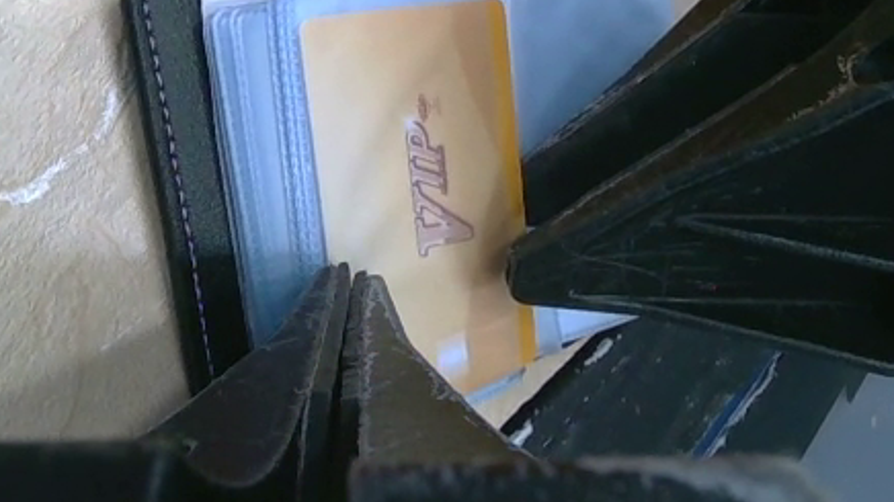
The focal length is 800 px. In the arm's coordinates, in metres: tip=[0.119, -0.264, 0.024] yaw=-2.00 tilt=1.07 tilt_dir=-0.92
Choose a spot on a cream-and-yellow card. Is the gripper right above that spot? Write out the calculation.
Cream-and-yellow card: pixel (409, 87)
Going straight down, the gripper lands at: (302, 285)
Offset right in the picture ≈ 0.014 m
Offset up in the picture ≈ 0.039 m
Picture right, in the arm's axes = (cos(yaw), sin(yaw)) = (cos(-2.00), sin(-2.00)) = (-0.416, -0.909)
Picture up, in the arm's axes = (-sin(yaw), cos(yaw)) = (0.909, -0.416)
Move = offset right * picture right + offset up * picture up = 0.014 * (-0.416, -0.909) + 0.039 * (0.909, -0.416) = (0.030, -0.029) m
Goal = tip + move = (0.119, -0.264) + (0.030, -0.029) = (0.149, -0.293) m
Distance to move = sqrt(0.030^2 + (-0.029)^2) = 0.042 m
Lined up (within 0.02 m)? 0.042 >= 0.02, so no
